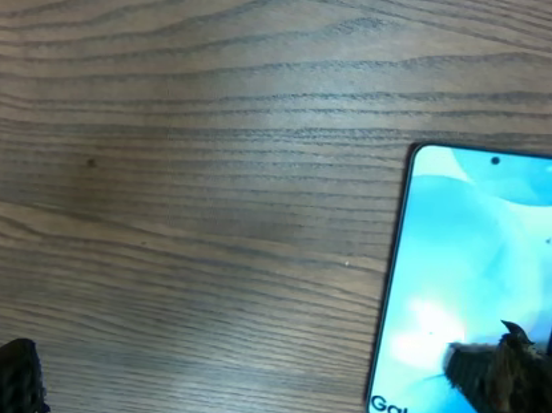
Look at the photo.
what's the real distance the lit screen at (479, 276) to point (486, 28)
~0.126 m

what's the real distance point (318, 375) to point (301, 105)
~0.148 m

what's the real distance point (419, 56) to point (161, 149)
~0.135 m

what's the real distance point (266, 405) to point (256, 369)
~0.024 m

